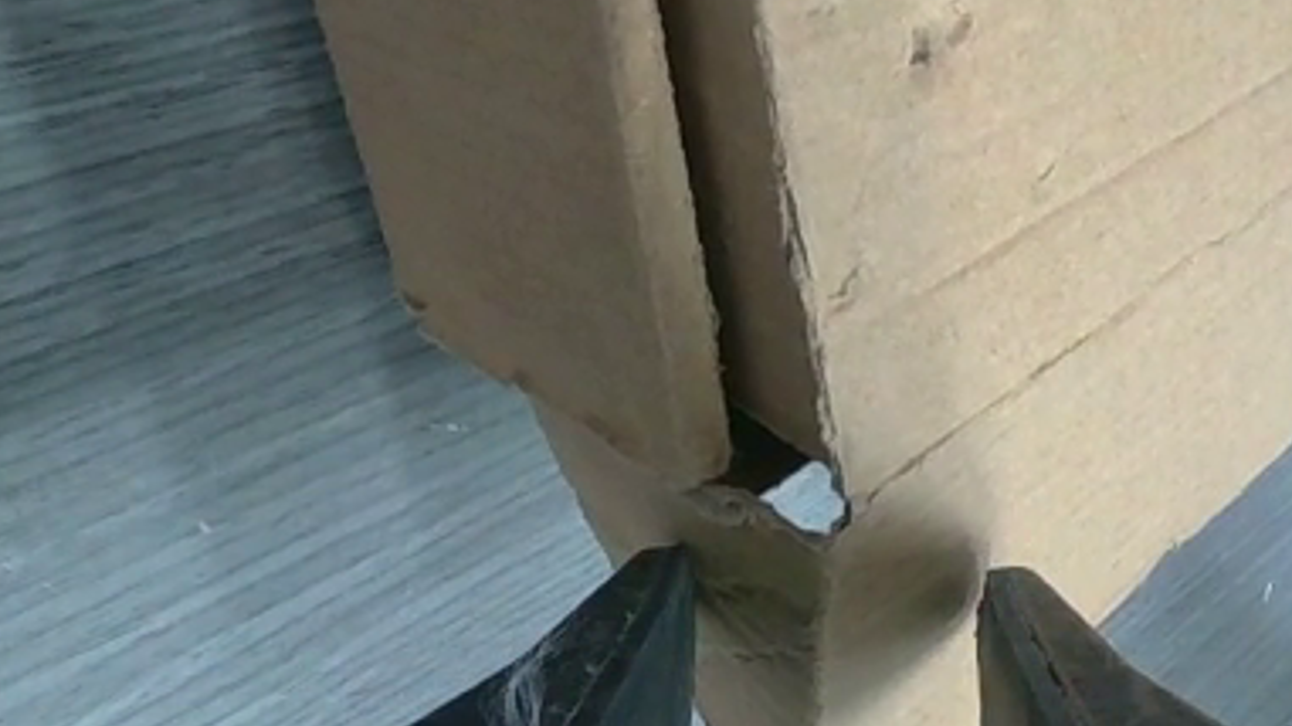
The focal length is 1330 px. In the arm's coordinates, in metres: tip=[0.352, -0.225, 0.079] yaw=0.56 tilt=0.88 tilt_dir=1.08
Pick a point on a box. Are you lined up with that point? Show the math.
Box: at (934, 52)
Where the gripper would land, going straight down: (822, 564)
Error right in the picture ~ 0.003 m
Error up in the picture ~ 0.059 m
Picture right, in the arm's axes = (cos(yaw), sin(yaw)) = (cos(0.56), sin(0.56)) = (0.847, 0.531)
Picture up, in the arm's axes = (-sin(yaw), cos(yaw)) = (-0.531, 0.847)
Move = error right * picture right + error up * picture up = 0.003 * (0.847, 0.531) + 0.059 * (-0.531, 0.847) = (-0.029, 0.052) m
New position = tip + move = (0.352, -0.225) + (-0.029, 0.052) = (0.323, -0.173) m
Length of the move = sqrt((-0.029)**2 + 0.052**2) = 0.060 m
Lined up (within 0.02 m)? 0.060 >= 0.02, so no
